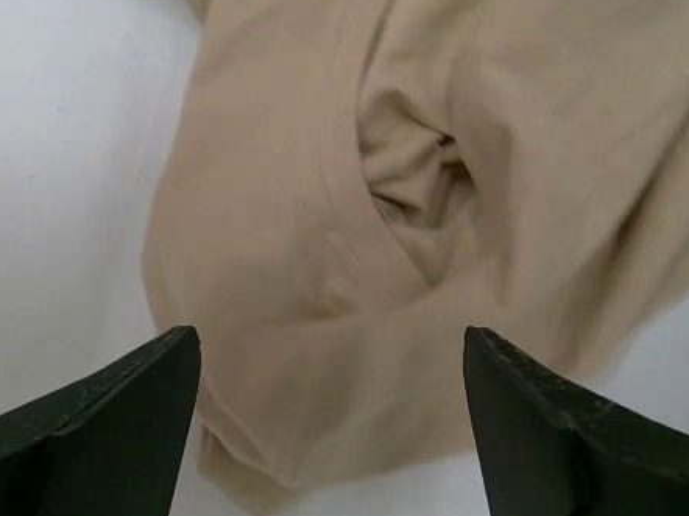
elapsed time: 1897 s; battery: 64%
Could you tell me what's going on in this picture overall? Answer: A crumpled piece of beige fabric, possibly a garment, lies on a smooth white surface. It has soft folds and a curved seam running through it. Two dark gripper fingers reach in from the bottom left and bottom right corners, spread apart.
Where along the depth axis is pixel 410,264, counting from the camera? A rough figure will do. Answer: 0.24 m
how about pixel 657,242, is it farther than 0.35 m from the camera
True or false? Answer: false
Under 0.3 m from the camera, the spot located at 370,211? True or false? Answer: true
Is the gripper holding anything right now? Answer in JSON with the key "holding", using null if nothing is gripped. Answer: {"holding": null}
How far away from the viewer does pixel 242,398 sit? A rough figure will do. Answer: 0.24 m
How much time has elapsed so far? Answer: 1897 s
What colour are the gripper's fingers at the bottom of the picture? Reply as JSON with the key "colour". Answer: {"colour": "black"}
